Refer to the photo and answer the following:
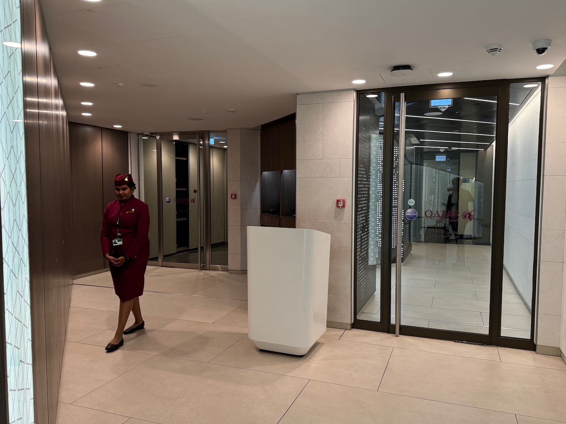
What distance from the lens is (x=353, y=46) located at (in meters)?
3.46

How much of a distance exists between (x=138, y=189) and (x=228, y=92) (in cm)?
457

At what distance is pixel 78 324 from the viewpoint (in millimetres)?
5113

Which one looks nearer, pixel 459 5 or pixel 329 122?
pixel 459 5

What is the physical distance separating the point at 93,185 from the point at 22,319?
6756mm

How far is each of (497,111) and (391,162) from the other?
3.80 ft

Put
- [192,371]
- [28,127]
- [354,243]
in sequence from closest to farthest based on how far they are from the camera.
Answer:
1. [28,127]
2. [192,371]
3. [354,243]

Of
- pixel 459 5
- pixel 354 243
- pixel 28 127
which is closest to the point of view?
pixel 28 127

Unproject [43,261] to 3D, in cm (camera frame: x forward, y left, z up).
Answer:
(244, 133, -28)

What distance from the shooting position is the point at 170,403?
3193 mm

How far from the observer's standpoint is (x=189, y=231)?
29.4 feet

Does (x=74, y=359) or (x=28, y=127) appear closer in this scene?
(x=28, y=127)

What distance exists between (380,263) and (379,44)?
2448 mm

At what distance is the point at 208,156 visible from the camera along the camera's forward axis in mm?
8482

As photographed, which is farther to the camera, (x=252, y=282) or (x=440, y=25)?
(x=252, y=282)

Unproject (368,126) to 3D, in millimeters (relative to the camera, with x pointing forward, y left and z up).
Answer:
(4926, -972, 969)

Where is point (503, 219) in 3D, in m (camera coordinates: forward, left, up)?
(4.41, -2.25, -0.08)

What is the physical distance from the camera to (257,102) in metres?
5.66

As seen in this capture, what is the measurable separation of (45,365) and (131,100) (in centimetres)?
398

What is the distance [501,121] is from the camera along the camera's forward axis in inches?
173

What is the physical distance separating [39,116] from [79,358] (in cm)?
254

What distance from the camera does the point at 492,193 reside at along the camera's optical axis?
4451mm

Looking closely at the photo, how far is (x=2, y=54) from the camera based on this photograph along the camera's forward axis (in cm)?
140
